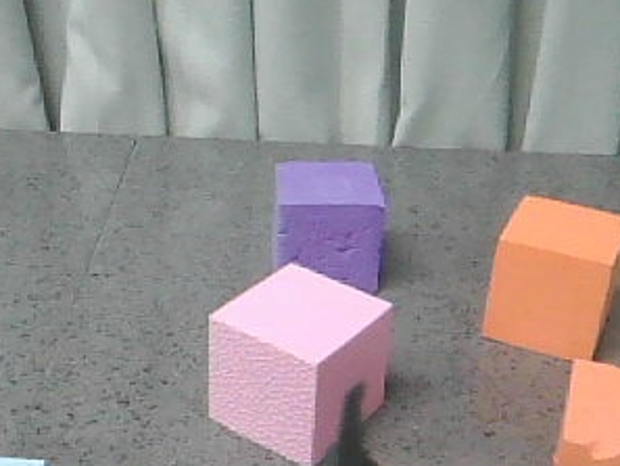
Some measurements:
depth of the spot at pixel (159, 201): 69 centimeters
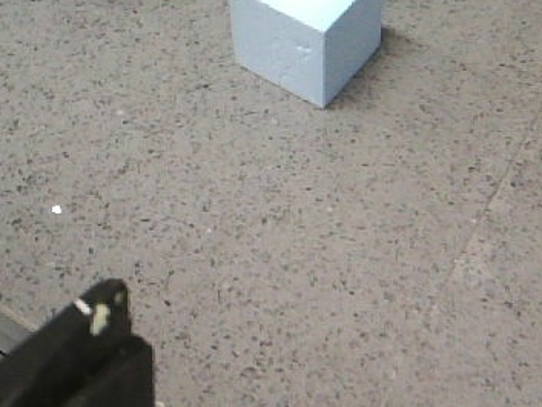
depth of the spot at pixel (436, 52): 43 centimeters
